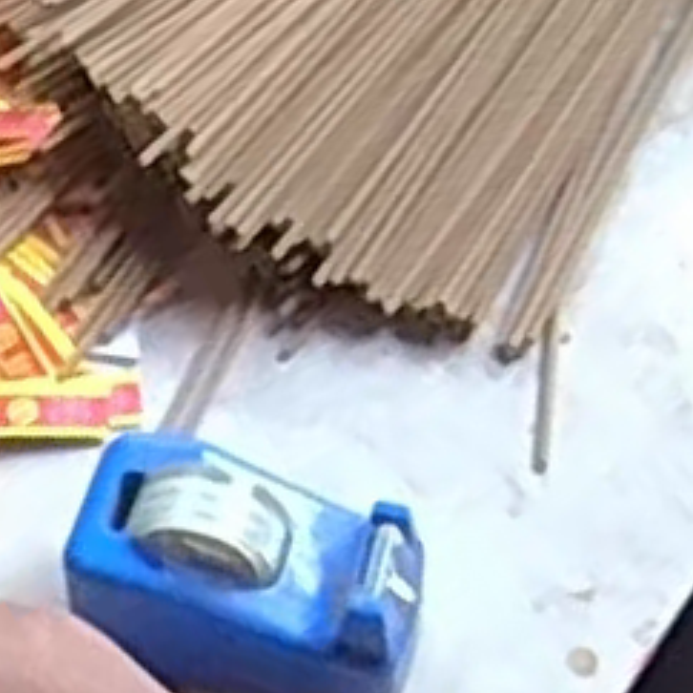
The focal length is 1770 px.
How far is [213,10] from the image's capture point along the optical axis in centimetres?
64.3

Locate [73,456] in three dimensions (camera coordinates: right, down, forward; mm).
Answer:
(-88, 35, 572)

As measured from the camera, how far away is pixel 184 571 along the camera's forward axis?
49.7 centimetres

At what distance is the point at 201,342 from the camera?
1.969 ft

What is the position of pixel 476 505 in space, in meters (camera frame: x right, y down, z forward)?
(0.041, 0.050, 0.562)

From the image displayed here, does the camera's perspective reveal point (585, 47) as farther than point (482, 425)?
Yes

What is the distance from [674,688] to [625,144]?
0.21m

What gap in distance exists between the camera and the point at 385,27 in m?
0.64

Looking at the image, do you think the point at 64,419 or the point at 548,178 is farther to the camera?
the point at 548,178

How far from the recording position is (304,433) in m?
0.58

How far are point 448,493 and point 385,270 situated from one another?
0.274 feet

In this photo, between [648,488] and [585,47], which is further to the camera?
[585,47]

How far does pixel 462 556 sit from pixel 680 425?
8.9 cm

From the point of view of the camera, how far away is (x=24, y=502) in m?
0.56

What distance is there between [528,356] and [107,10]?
20.1 centimetres

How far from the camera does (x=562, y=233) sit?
24.63 inches

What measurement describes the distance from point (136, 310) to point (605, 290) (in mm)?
163

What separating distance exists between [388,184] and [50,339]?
128 mm

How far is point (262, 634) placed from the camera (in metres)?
0.50

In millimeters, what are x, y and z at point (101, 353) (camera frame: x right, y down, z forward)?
(-82, 2, 596)

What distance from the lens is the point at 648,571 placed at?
0.55 meters
